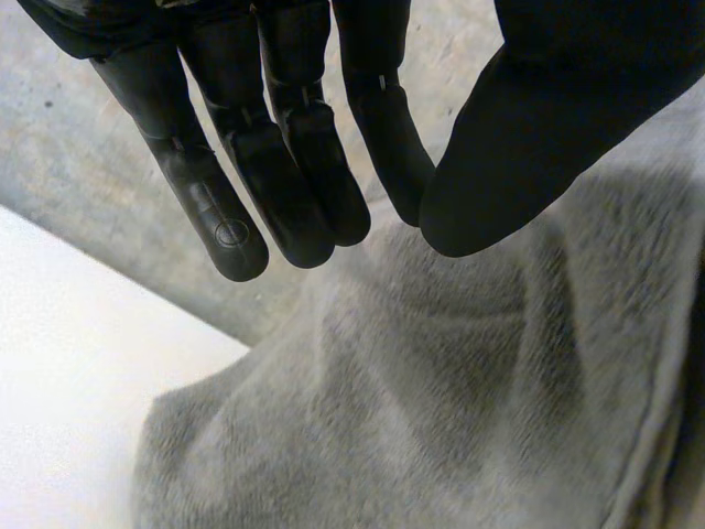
<question>Which is farther from the spot the photo was taken from, pixel x=90, y=360 or pixel x=448, y=62? Return JSON.</question>
<answer>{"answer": "pixel x=448, y=62"}</answer>
<question>I'd like the distance from the camera to pixel x=160, y=345. Give it in metres. Return JSON.</question>
<answer>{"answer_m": 0.439}</answer>
<question>Depth estimate for pixel x=166, y=366, please. Give it in metres. Return JSON.</question>
<answer>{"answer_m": 0.423}</answer>
<question>how far is pixel x=95, y=301 from pixel x=10, y=276 in real life
Give it in metres. Return JSON.</question>
<answer>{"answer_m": 0.078}</answer>
<question>What's the distance from my viewpoint to pixel x=95, y=301 in metres? Return JSON.</question>
<answer>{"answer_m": 0.443}</answer>
<question>Estimate the distance between the camera and pixel x=10, y=276. Give it in metres. Return JSON.</question>
<answer>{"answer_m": 0.419}</answer>
